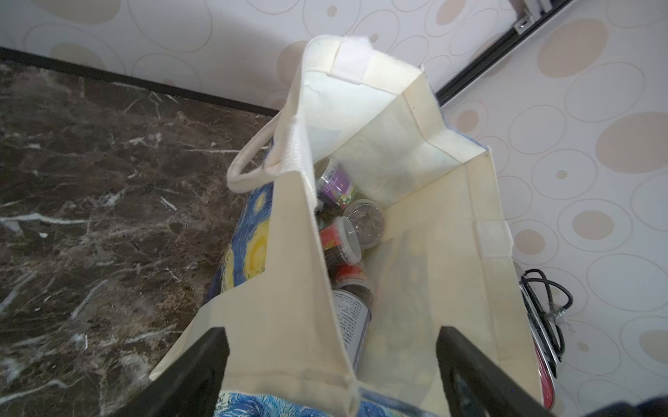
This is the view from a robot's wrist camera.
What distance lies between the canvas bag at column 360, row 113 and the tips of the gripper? 244 mm
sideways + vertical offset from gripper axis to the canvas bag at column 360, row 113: right by 35 mm and up by 56 mm
